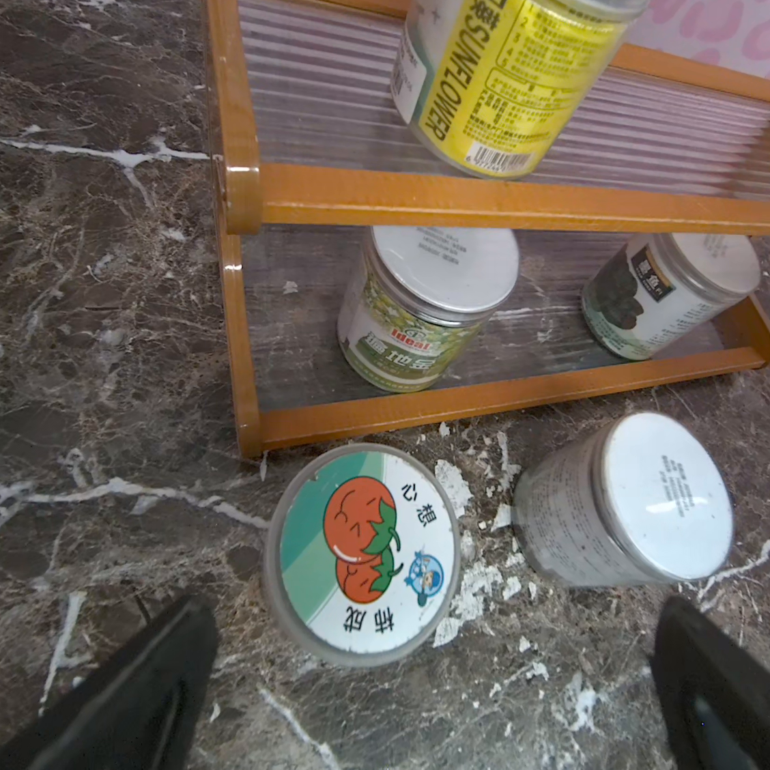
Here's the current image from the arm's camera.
- hand lateral shift for the tomato jar at (364,554): 3 centimetres to the left.
- fingers to the tomato jar at (364,554) forward along the approach axis: 7 centimetres.
